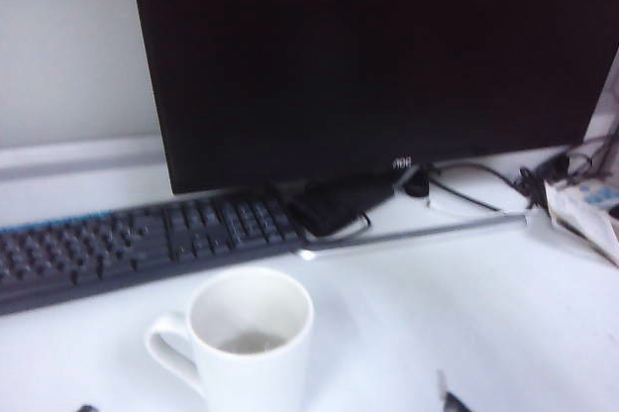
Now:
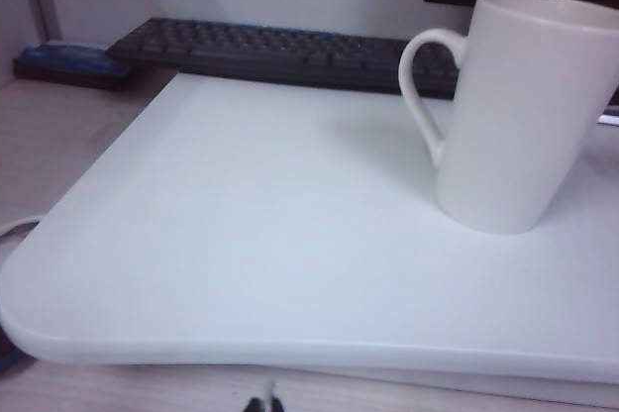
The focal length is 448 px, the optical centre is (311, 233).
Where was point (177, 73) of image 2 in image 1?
out of view
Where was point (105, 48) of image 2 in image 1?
out of view
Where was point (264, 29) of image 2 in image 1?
[27, 232]
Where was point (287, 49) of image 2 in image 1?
[54, 264]
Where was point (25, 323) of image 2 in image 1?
out of view
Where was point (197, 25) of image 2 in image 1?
out of view
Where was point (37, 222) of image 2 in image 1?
out of view
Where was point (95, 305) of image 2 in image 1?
out of view
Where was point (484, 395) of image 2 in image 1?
out of view
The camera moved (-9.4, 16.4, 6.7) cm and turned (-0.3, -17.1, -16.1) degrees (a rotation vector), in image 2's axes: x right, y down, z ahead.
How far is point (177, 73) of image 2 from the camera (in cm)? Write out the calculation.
Match in image 1: out of view, so can't triangulate
Depth ≈ 45.1 cm
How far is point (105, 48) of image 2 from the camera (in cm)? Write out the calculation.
Match in image 1: out of view, so can't triangulate
Depth ≈ 55.7 cm
